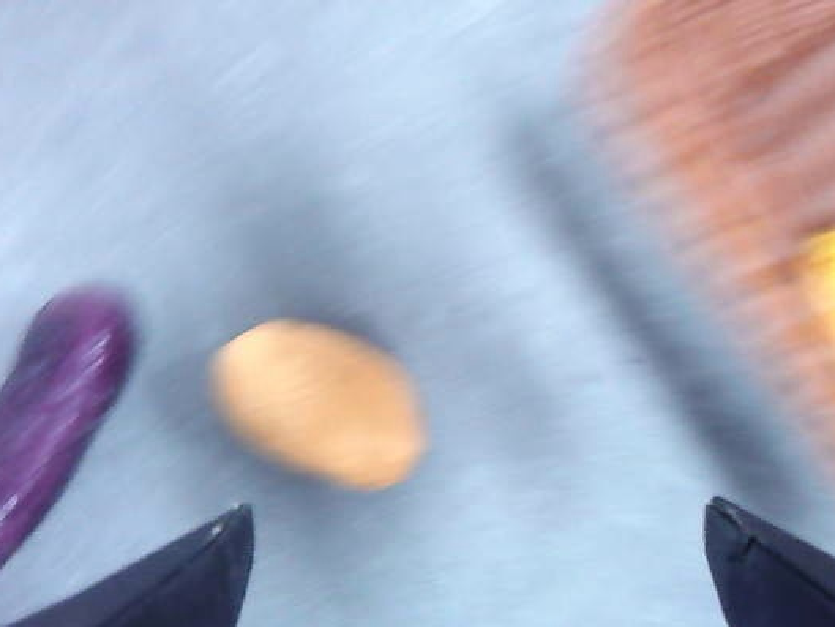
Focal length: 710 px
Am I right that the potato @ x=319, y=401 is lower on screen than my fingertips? No.
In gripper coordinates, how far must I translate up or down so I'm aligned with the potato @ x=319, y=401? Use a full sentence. The gripper's vertical error to the potato @ x=319, y=401, expressed in its own frame, is 0.035 m down.
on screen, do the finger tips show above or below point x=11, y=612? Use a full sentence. The finger tips appear above point x=11, y=612 in the photo.
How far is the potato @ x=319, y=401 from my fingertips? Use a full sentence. The separation between the fingertips and the potato @ x=319, y=401 measures 0.163 m.
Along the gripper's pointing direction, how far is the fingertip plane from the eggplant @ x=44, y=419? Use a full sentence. Looking down the gripper's axis, the fingertips are behind the eggplant @ x=44, y=419 by 0.150 m.
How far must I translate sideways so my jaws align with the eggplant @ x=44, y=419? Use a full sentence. To line the gripper up with the eggplant @ x=44, y=419, it needs to move 0.175 m to the left.
